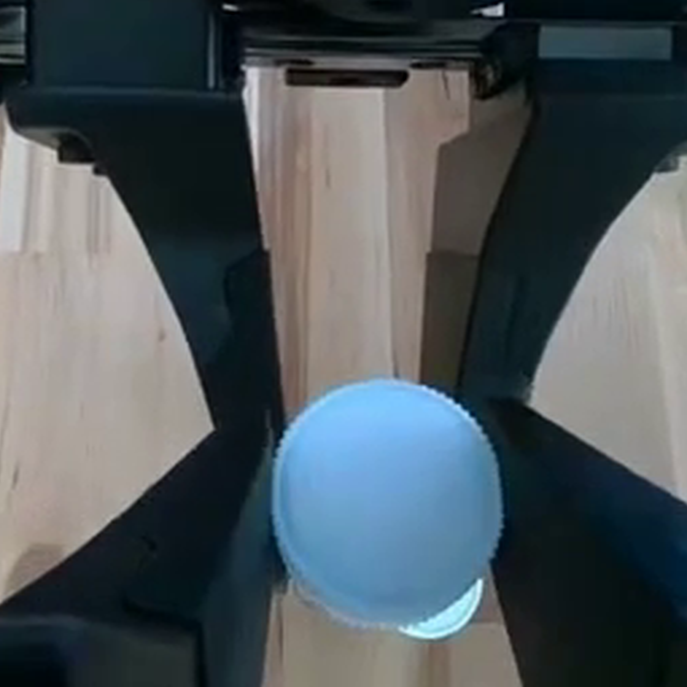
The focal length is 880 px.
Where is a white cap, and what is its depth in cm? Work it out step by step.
Position in the image: (386, 502)
Edge pixels: (363, 623), (409, 385)
Size in the image = sqrt((409 - 363)**2 + (623 - 385)**2) = 242 px
True size ~ 2.6 cm
Distance = focal length * true size / size in the image = 880 * 2.6 / 242 = 9.5 cm
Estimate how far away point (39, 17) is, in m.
0.11
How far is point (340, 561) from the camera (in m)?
0.09
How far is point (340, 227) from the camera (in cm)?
29.2
